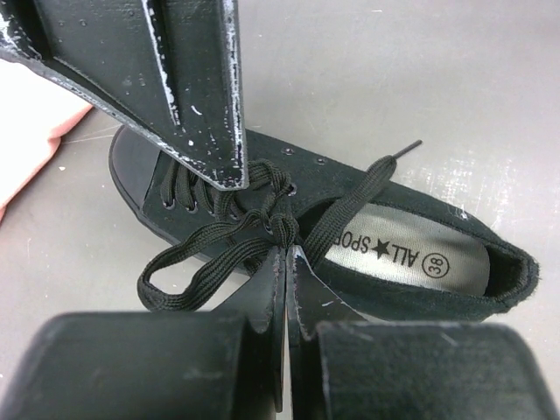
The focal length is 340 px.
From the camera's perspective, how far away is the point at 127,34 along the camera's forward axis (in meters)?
0.101

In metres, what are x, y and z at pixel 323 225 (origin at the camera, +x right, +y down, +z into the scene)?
(0.017, 0.006, 0.146)

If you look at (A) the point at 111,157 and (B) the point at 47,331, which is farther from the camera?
(A) the point at 111,157

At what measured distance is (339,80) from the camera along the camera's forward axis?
23.8 centimetres

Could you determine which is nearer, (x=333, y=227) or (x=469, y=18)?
(x=333, y=227)

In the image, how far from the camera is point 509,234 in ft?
0.610

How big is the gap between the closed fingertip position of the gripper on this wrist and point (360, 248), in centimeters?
5.6

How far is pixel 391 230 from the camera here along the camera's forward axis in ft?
0.605

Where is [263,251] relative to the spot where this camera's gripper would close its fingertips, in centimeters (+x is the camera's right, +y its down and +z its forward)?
(-1.0, -0.1, 0.3)

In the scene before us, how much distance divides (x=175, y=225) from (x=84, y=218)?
11.6 centimetres

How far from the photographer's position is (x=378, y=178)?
158mm

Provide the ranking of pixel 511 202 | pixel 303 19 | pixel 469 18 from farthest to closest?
pixel 303 19 → pixel 469 18 → pixel 511 202

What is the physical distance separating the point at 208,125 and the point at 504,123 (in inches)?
6.97

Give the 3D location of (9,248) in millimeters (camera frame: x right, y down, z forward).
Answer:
(-236, 32, 290)

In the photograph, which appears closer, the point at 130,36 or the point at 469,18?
the point at 130,36

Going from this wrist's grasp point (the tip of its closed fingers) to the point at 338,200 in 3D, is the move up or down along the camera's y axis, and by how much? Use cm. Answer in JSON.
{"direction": "up", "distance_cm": 2.3}

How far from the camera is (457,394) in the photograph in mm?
29

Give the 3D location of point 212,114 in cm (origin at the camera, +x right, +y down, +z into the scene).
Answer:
(-2.5, -3.4, 12.0)

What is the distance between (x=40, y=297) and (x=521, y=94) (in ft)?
1.206

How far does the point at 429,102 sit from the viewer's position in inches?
8.51

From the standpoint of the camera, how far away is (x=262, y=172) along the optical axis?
164 millimetres

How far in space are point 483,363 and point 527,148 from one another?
20.9 centimetres

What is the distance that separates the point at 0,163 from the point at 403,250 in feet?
1.060

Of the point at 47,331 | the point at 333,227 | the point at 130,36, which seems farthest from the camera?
the point at 333,227

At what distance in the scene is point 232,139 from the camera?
12.7 centimetres

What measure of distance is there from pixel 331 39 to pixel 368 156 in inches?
3.79

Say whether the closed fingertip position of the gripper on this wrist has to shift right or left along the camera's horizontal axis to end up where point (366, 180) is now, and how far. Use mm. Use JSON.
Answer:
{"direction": "right", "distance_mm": 37}
